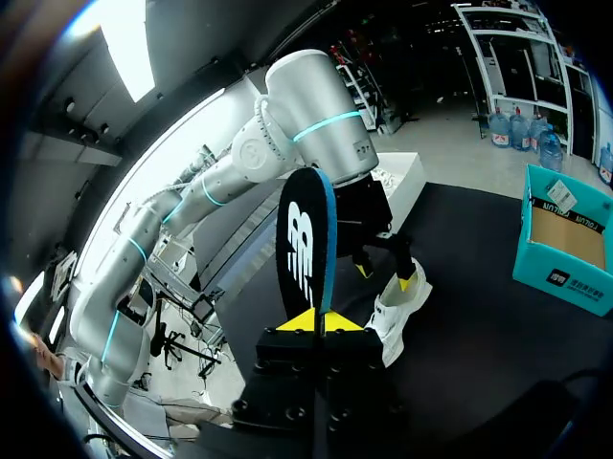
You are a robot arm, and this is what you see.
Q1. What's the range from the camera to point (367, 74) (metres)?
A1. 2.407 metres

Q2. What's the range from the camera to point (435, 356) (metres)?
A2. 0.334 metres

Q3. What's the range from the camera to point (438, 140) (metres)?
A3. 2.166 metres

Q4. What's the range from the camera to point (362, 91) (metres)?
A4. 2.658 metres

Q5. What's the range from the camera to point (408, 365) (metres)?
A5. 0.353 metres

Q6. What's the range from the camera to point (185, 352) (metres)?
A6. 1.941 metres

